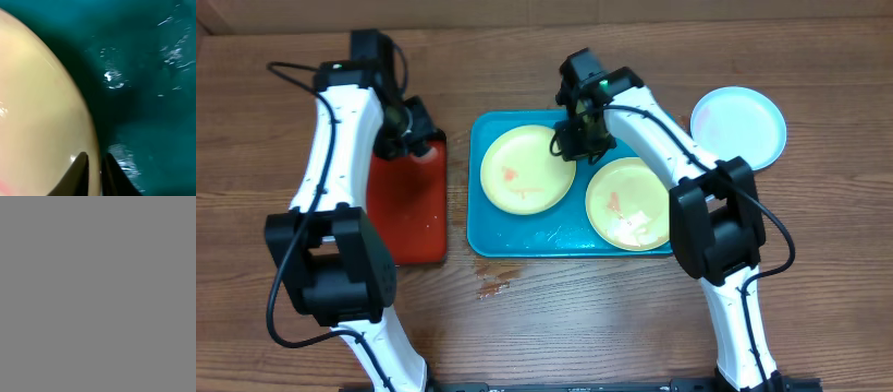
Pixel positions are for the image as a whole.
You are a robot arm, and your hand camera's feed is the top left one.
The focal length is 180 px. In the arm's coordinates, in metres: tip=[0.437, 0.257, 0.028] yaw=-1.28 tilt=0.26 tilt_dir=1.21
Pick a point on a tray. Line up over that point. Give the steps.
Tray: at (194, 82)
Going straight down, the gripper lands at: (104, 135)
Offset right in the picture ≈ 0.053 m
Offset up in the picture ≈ 0.041 m
Picture right, in the arm's axes = (cos(yaw), sin(yaw)) = (cos(-1.28), sin(-1.28)) = (0.287, -0.958)
Picture up, in the arm's axes = (-sin(yaw), cos(yaw)) = (0.958, 0.287)
Move = offset right × picture right + offset up × picture up = 0.053 × (0.287, -0.958) + 0.041 × (0.958, 0.287) = (0.054, -0.039) m
Target = tip + move = (0.437, 0.257) + (0.054, -0.039) = (0.491, 0.218) m
Distance to move = √(0.054² + (-0.039)²) = 0.067 m
Lined up already (within 0.02 m)? 0.067 ≥ 0.02, so no
